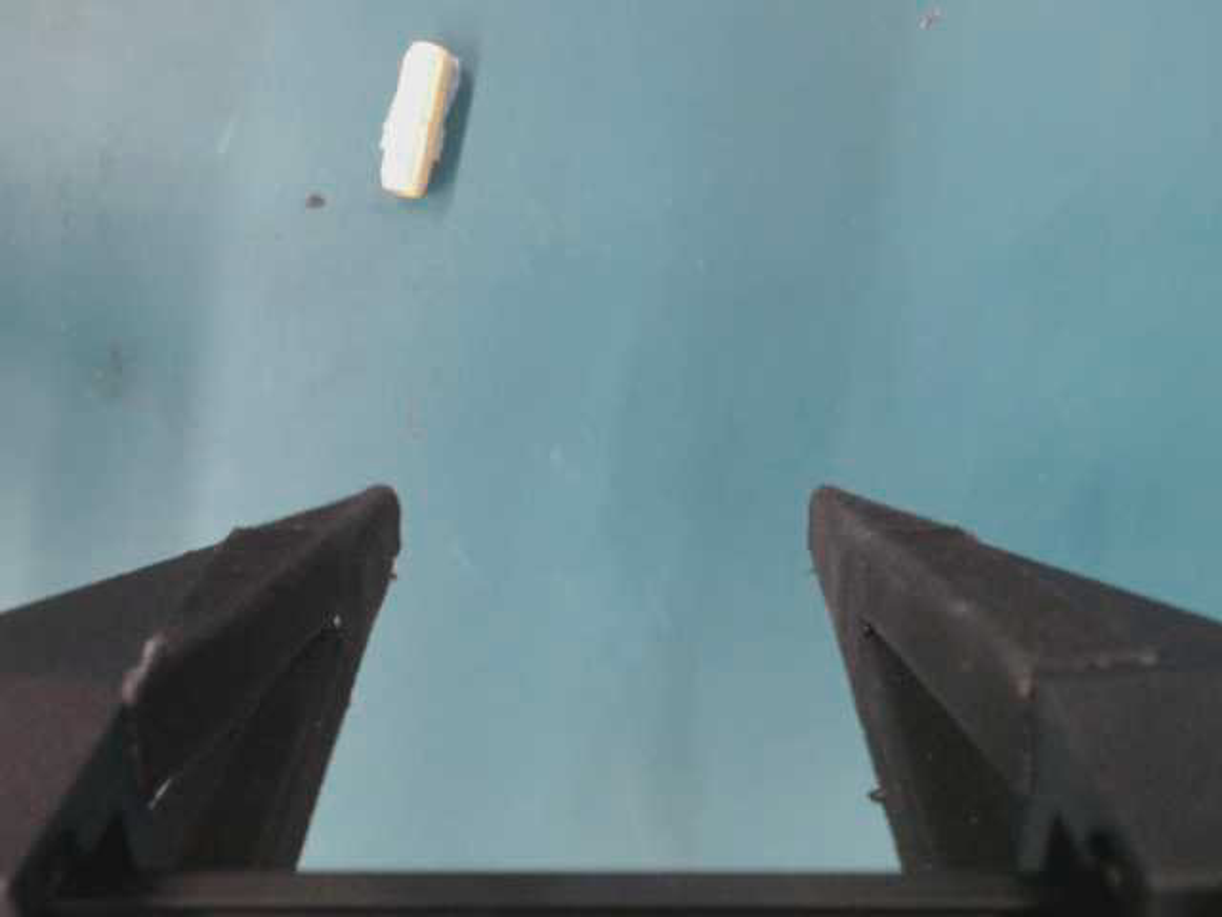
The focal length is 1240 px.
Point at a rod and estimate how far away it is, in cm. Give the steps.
Location: (417, 117)
Endpoints: (399, 195), (434, 45)
Span in the image = √((434 − 399)² + (195 − 45)²) = 154 px
Real span ≈ 2.4 cm
Depth = focal length × real span / span in the image = 1240 × 2.4 / 154 = 19.3 cm
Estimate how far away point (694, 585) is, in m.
0.21
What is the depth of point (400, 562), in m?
0.21
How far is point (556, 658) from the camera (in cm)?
20.9
